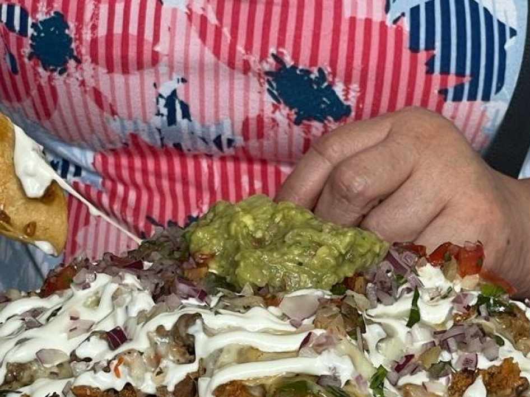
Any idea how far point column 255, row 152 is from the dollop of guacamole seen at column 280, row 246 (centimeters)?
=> I get 17.4 cm.
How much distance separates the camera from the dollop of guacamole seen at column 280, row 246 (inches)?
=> Around 27.7 in.
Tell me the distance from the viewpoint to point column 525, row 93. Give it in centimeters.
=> Somewhere near 85.0 cm.
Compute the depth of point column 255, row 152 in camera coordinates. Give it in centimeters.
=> The camera is 86.4 cm from point column 255, row 152.
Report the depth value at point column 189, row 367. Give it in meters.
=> 0.643 m or so.
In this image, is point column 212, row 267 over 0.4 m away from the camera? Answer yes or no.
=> Yes
